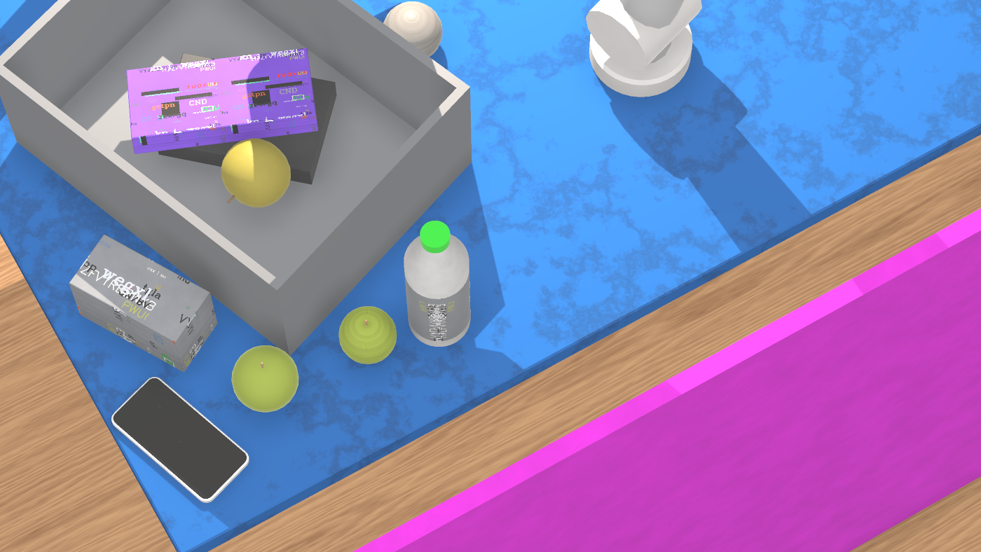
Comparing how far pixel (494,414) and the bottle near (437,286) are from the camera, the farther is pixel (494,414).
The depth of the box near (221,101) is 2.78 m.
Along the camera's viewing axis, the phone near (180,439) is 2.71 m out.
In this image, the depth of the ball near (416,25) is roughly 2.85 m.
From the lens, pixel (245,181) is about 2.75 m away.
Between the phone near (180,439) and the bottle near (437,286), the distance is 0.32 m.
